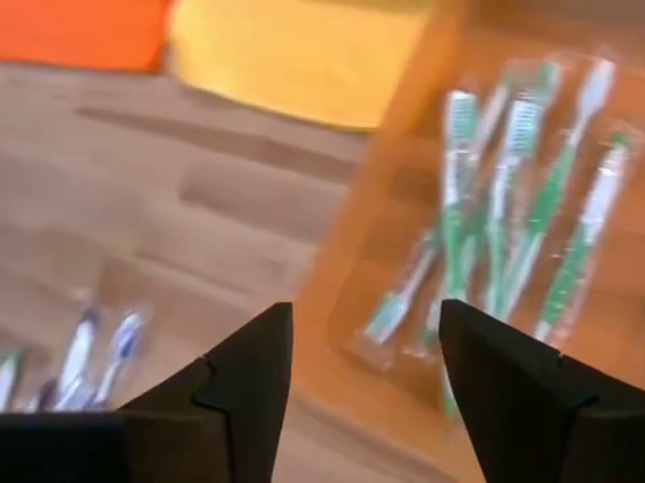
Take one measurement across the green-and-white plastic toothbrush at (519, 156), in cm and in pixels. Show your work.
True size ≈ 14.2 cm
Edge pixels: (485, 296), (543, 63)
Size in the image = sqrt((543 - 485)^2 + (296 - 63)^2) = 240 px
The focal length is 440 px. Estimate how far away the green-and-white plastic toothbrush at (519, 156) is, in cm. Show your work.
Depth = focal length * true size / size in the image = 440 * 14.2 / 240 = 26.0 cm
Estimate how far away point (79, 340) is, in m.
0.315
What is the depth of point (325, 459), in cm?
27.6
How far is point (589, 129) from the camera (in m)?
0.254
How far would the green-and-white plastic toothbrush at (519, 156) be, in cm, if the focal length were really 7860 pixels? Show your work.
Depth = focal length * true size / size in the image = 7860 * 14.2 / 240 = 465.1 cm
